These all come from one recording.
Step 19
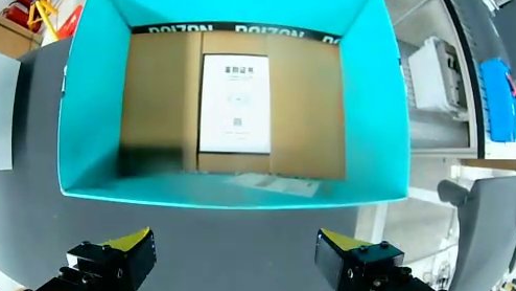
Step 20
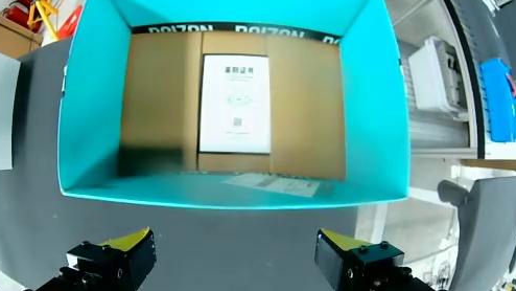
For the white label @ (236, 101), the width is 4 inches.
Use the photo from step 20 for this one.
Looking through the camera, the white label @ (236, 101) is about 14 inches away.
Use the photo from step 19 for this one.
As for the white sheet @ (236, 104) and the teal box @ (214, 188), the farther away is the white sheet.
